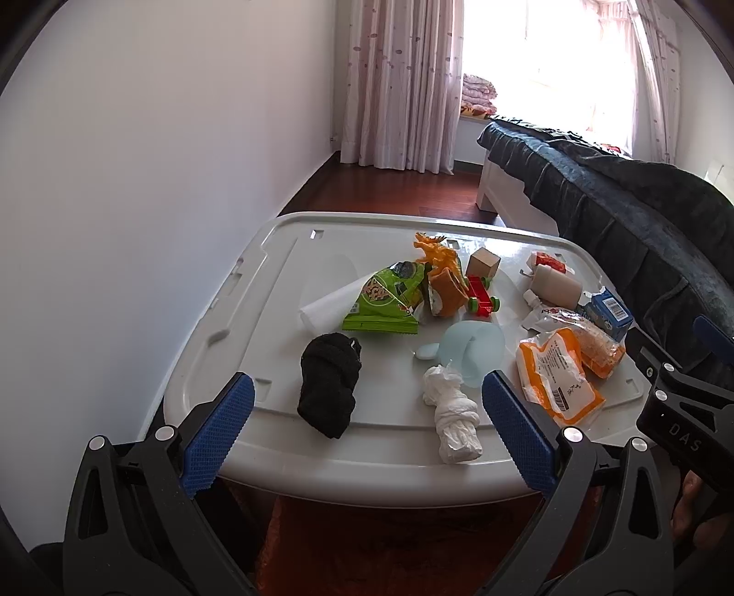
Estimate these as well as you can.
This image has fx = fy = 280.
Give the pixel coordinates of the crumpled tissue.
=> (452,413)
Find a green snack bag and give the pixel.
=> (390,298)
Is there a grey bin lid in this image? True or false?
=> True
